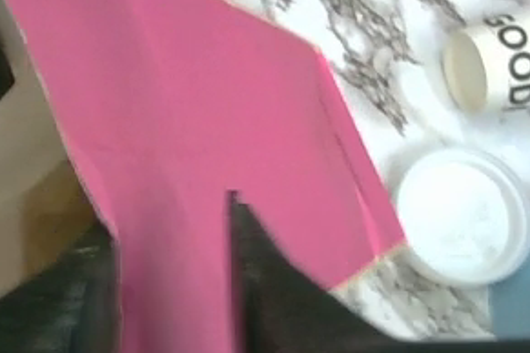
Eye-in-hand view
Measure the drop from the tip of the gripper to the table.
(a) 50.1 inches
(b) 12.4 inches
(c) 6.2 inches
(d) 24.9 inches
b

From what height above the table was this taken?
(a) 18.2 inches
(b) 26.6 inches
a

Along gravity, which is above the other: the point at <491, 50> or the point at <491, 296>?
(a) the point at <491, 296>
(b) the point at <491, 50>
b

